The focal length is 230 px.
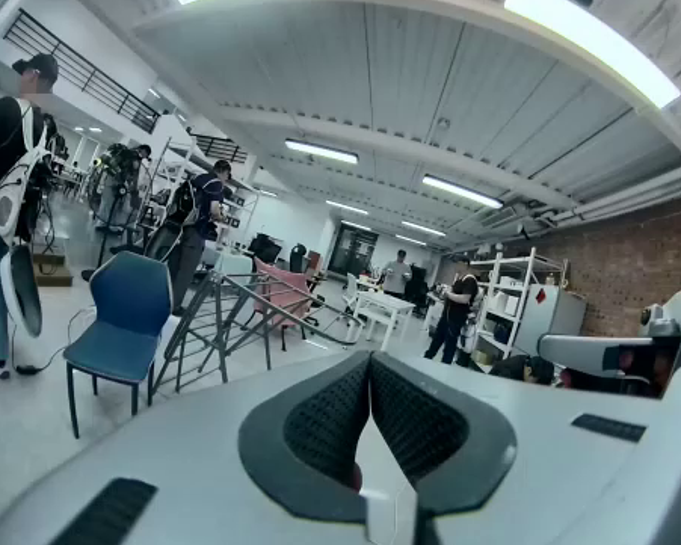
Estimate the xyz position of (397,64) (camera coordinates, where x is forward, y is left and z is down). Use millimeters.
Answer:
(1425, -459, -1773)

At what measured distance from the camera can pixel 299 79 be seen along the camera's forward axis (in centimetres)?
200.1

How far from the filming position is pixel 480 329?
3.344m

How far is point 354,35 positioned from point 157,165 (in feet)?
9.998

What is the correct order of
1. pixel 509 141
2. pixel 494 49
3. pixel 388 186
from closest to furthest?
1. pixel 494 49
2. pixel 509 141
3. pixel 388 186

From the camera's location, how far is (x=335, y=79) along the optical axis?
1865 mm

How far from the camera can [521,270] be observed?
3.307m

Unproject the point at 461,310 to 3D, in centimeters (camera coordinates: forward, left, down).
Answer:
(286.5, -163.5, 55.1)

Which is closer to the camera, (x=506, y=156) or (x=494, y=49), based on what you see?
(x=494, y=49)

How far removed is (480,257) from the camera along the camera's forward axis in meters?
4.249

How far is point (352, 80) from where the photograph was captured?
182.0cm

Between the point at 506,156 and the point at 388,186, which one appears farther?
the point at 388,186

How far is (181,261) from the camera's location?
6.881ft

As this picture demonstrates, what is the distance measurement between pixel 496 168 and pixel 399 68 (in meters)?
1.819

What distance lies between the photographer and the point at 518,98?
1.239m

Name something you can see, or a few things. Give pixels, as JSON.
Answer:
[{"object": "rack", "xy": [239, 311]}]

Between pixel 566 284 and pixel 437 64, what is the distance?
10.021ft

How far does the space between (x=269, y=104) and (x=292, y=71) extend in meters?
0.981
